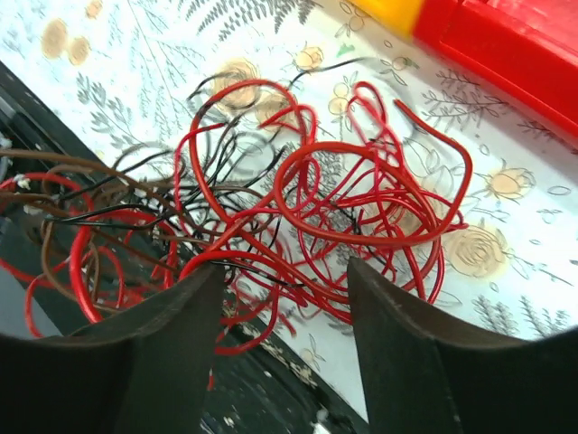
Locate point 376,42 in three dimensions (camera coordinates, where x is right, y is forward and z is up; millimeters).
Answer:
(52, 212, 108)

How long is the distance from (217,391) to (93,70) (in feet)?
0.941

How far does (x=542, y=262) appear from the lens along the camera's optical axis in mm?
174

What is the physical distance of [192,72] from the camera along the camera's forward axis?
0.869ft

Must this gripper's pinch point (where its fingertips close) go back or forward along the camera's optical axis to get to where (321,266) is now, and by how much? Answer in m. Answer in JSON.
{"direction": "forward", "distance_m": 0.069}

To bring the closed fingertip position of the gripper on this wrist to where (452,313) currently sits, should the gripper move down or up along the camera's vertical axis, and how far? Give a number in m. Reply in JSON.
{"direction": "down", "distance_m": 0.030}

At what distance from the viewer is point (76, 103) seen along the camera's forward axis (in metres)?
0.316

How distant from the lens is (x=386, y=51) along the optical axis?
0.209 m

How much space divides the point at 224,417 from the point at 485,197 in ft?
0.714

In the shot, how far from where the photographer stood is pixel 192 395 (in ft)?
0.323

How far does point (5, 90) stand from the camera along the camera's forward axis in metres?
0.361

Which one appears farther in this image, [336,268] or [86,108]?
[86,108]

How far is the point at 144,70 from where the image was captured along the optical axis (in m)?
0.285

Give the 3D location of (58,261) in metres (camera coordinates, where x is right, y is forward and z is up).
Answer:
(-0.209, 0.317, -0.037)

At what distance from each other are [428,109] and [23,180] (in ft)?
1.161

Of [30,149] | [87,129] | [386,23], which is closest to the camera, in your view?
[386,23]

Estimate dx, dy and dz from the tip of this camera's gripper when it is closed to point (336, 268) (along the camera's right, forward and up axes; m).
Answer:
(0.030, 0.066, -0.010)

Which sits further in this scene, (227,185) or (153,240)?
(153,240)

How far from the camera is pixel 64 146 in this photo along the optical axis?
0.322 metres

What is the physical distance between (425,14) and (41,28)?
36.4 cm

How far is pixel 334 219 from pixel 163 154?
5.76 inches

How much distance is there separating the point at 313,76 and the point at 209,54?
0.283 ft

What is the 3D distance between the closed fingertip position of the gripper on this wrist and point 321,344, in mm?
90

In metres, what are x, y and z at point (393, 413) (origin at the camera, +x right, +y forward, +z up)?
(0.025, 0.085, -0.046)

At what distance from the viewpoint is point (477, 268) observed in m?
0.186

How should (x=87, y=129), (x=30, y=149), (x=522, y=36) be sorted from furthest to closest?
(x=30, y=149), (x=87, y=129), (x=522, y=36)

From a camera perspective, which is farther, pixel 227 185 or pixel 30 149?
pixel 30 149
